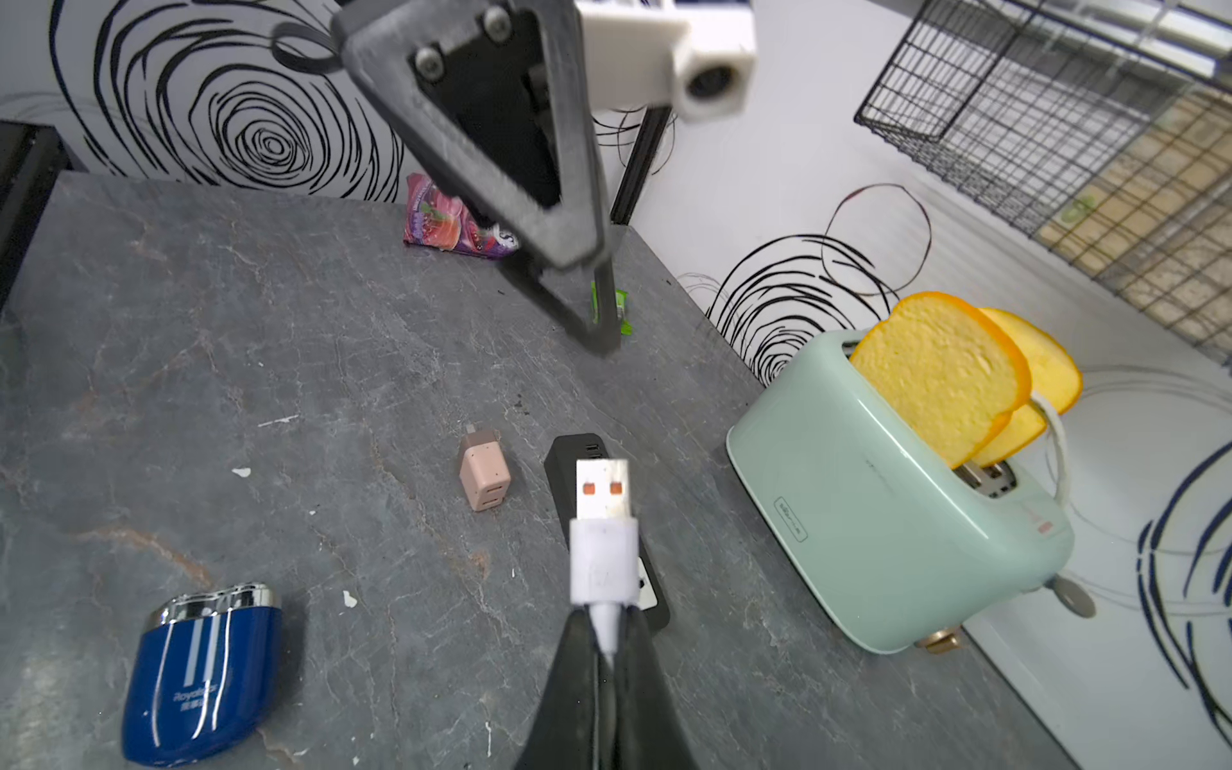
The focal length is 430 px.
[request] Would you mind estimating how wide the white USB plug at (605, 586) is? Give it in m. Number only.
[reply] 0.014
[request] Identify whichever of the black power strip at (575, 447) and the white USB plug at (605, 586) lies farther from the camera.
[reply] black power strip
